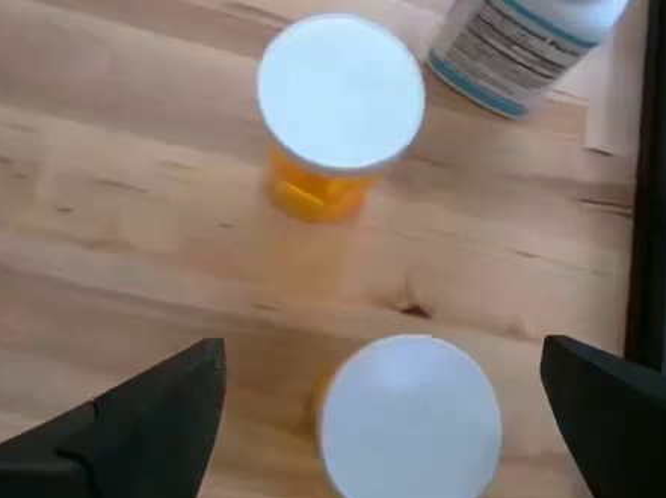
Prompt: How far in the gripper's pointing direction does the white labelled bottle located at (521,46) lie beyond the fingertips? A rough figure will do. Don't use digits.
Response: eighty-nine millimetres

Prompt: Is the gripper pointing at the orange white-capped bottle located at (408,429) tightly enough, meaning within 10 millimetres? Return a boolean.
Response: false

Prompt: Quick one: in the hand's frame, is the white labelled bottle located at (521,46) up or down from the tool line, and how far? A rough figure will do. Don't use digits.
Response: sixty-nine millimetres up

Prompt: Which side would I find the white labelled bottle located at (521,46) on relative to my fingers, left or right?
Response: right

